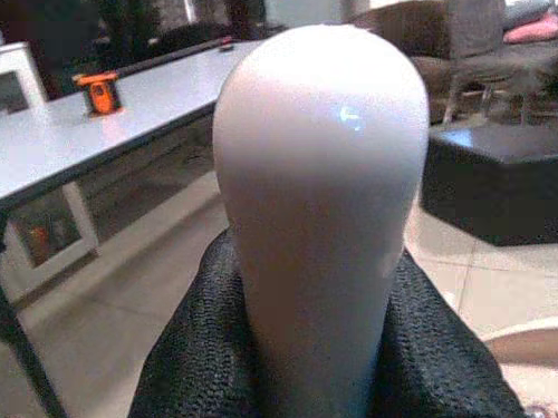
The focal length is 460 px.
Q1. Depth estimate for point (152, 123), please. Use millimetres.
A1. Looking through the camera, point (152, 123) is about 843 mm away.

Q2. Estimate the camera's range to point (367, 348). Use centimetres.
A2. Point (367, 348) is at a depth of 6.0 cm.

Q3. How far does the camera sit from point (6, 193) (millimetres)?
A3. Along the camera's viewing axis, point (6, 193) is 622 mm out.

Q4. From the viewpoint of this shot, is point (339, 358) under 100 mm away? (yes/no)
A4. Yes

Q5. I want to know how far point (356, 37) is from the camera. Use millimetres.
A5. From the viewpoint of this photo, point (356, 37) is 63 mm away.

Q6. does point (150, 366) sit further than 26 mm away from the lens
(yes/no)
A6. Yes

